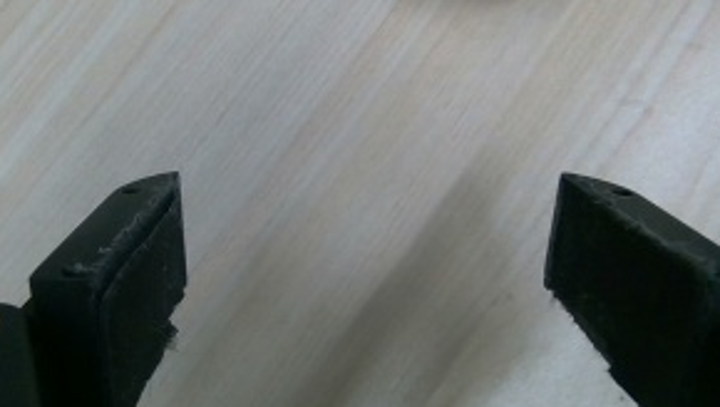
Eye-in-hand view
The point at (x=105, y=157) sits 5.1 inches from the camera.
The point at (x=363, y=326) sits 5.0 inches from the camera.
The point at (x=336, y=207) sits 5.1 inches from the camera.
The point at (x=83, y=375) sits 2.6 inches from the camera.
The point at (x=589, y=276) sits 3.6 inches from the camera.
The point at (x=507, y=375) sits 5.0 inches from the camera.
